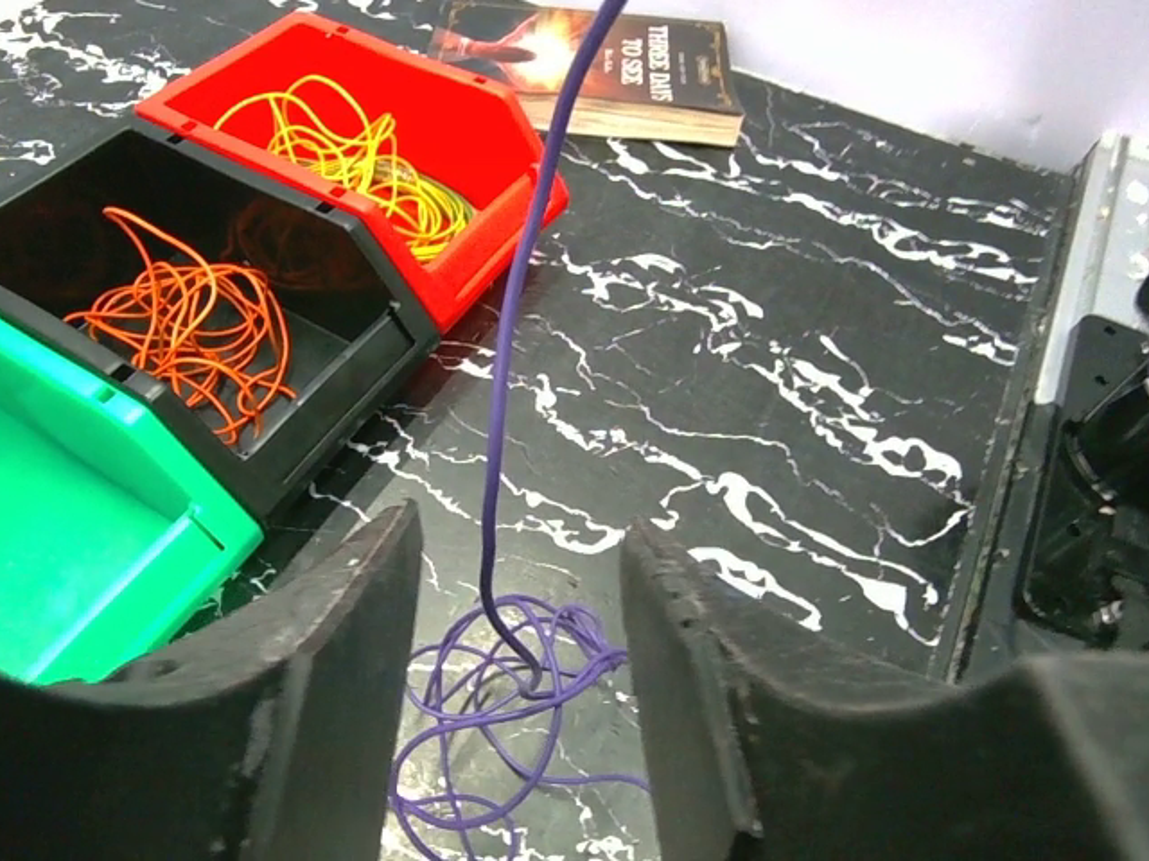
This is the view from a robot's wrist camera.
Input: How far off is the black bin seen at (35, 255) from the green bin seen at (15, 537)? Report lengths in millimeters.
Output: The distance is about 128 millimetres.
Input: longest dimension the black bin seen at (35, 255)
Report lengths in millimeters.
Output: Looks like 183 millimetres.
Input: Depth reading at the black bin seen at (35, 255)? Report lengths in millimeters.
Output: Roughly 349 millimetres from the viewpoint.
